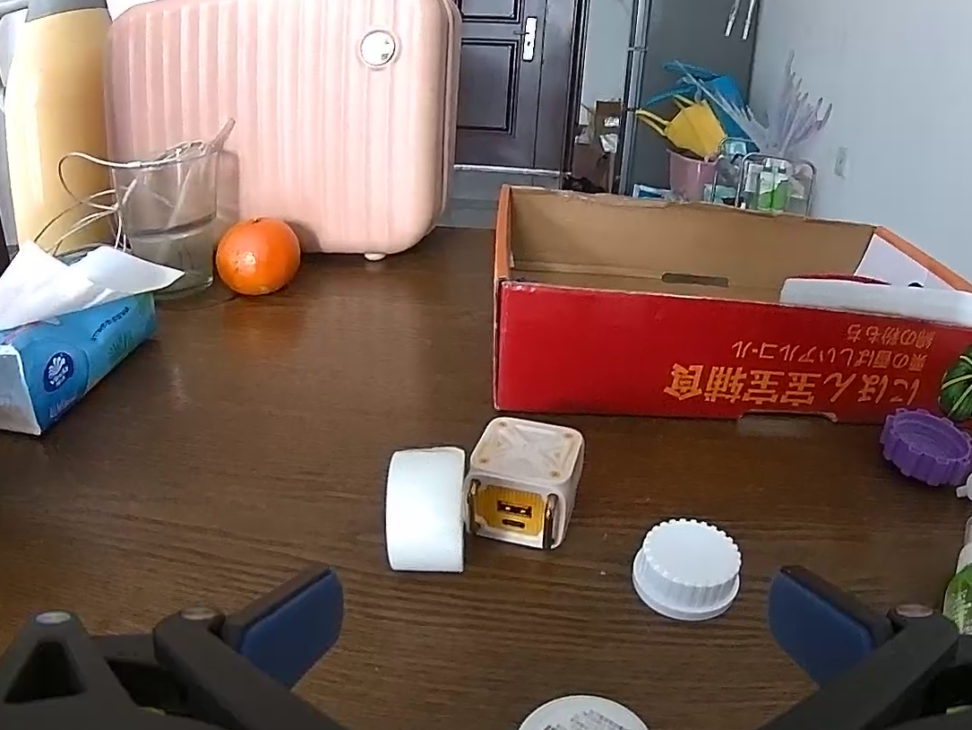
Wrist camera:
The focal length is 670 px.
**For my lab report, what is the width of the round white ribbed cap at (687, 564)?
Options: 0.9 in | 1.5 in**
1.5 in

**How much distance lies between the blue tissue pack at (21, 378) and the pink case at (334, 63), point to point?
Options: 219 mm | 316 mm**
316 mm

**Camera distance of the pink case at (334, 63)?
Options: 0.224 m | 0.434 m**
0.434 m

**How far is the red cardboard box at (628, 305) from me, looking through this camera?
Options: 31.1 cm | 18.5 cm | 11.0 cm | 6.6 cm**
31.1 cm

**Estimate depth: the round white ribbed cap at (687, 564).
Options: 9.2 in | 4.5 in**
9.2 in

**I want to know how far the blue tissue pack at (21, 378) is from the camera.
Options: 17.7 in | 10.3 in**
10.3 in

